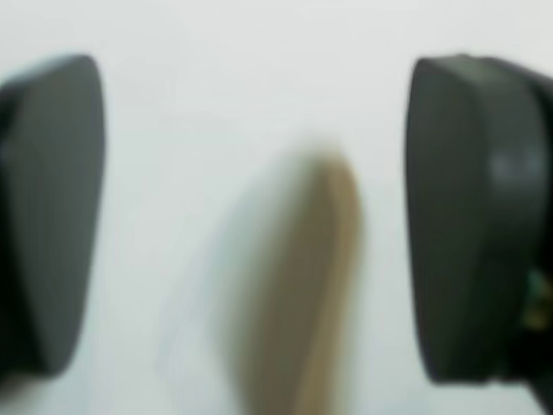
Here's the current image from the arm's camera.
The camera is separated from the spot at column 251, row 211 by 12.3 centimetres.
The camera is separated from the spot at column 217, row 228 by 12.1 centimetres.
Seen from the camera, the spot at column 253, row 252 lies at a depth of 12.4 centimetres.
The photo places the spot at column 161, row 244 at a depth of 11.7 centimetres.
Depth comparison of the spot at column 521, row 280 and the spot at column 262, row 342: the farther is the spot at column 262, row 342.
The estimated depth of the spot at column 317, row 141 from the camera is 12.6 centimetres.
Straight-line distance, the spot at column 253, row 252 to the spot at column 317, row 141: 2.1 centimetres.
